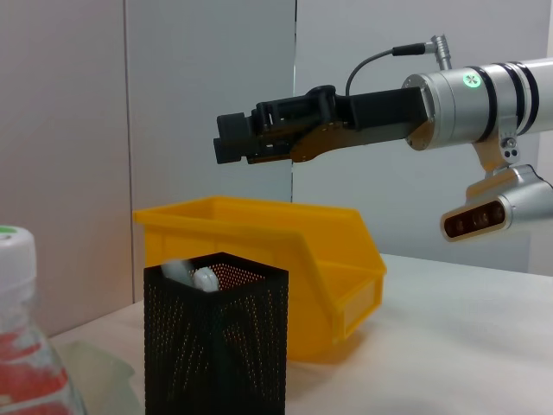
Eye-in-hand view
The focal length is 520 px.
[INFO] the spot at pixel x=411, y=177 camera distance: 35.4 inches
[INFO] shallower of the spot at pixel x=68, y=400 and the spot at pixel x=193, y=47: the spot at pixel x=68, y=400
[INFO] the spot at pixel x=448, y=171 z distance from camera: 34.8 inches
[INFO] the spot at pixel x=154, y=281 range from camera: 13.6 inches
